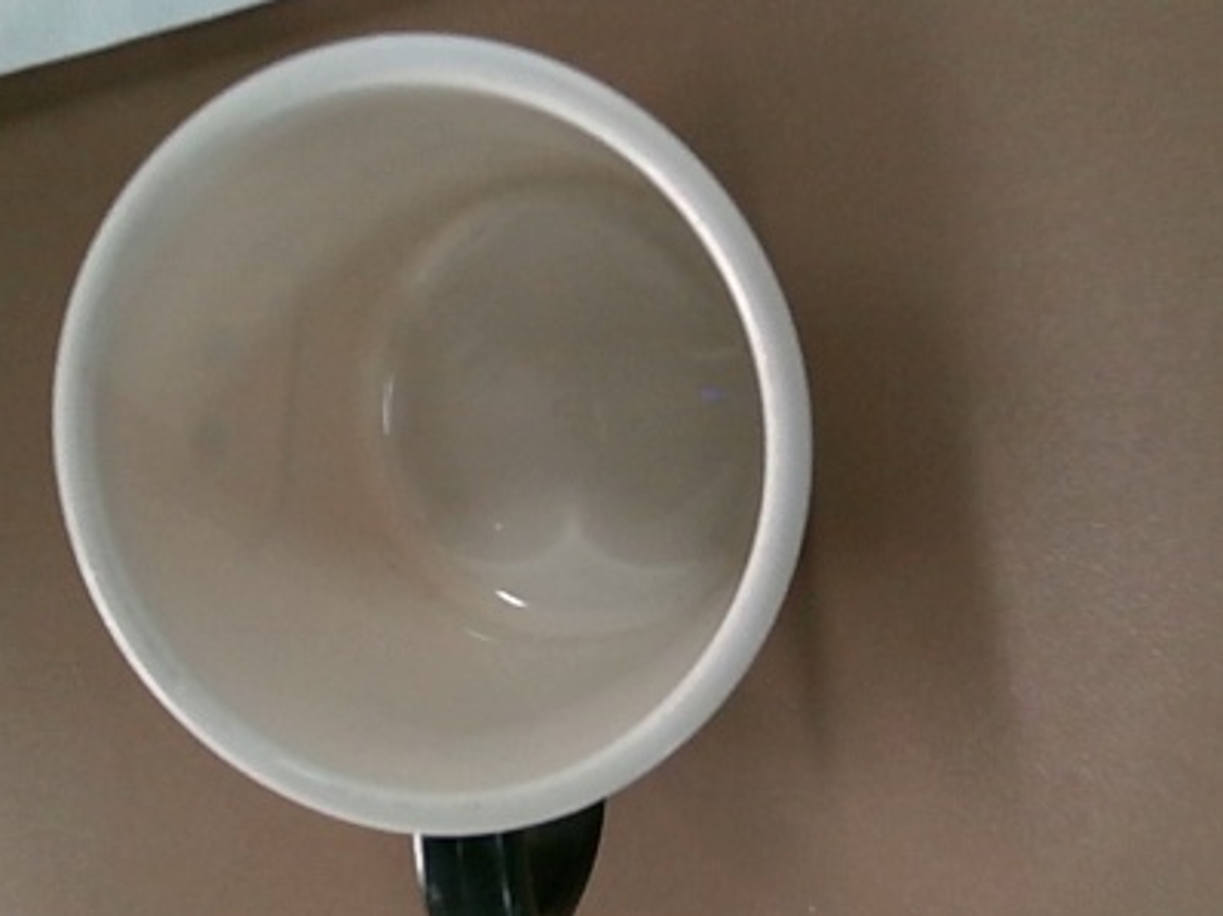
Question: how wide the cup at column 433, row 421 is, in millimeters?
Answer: 95mm

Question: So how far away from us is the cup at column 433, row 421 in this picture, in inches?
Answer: 9.1in

